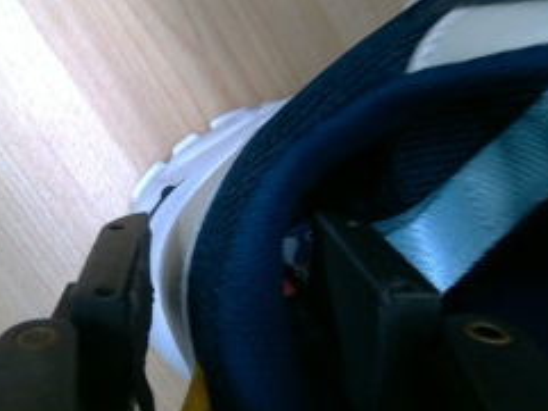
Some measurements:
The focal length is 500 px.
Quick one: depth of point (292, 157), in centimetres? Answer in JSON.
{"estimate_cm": 8.4}
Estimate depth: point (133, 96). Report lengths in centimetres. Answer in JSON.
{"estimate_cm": 15.0}
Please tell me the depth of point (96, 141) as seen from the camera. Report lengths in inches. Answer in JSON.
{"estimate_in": 6.0}
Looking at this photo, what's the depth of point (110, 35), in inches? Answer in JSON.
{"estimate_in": 5.8}
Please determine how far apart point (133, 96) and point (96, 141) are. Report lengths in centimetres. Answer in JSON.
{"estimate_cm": 1.9}
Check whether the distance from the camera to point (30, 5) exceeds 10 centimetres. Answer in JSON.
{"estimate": true}
